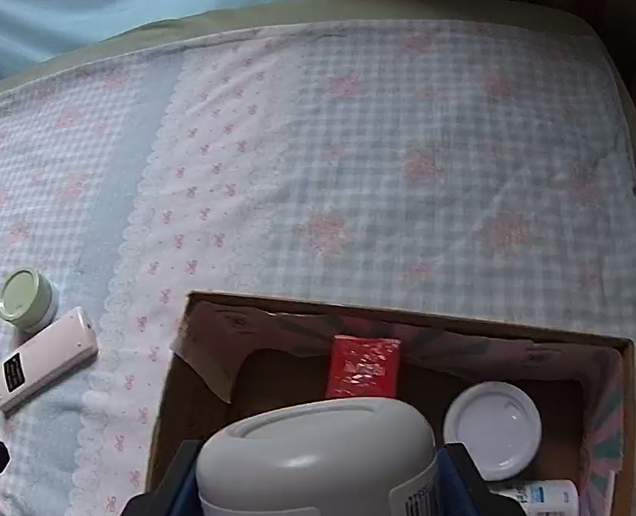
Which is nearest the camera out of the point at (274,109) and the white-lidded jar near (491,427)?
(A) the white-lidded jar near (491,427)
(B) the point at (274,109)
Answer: (A) the white-lidded jar near (491,427)
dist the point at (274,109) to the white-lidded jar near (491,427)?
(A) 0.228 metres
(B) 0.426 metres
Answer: (B) 0.426 metres
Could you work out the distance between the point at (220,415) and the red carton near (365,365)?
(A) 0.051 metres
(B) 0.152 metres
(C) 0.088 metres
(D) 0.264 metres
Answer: (B) 0.152 metres
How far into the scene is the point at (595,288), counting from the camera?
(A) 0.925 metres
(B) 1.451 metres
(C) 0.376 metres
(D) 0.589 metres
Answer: (C) 0.376 metres
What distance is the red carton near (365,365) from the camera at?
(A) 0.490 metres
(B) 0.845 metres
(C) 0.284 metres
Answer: (C) 0.284 metres
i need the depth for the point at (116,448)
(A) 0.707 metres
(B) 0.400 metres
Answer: (B) 0.400 metres
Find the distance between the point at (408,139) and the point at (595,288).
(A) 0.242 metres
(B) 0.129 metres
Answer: (A) 0.242 metres
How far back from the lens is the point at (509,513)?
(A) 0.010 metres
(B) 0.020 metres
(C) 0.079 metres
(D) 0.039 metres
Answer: (C) 0.079 metres
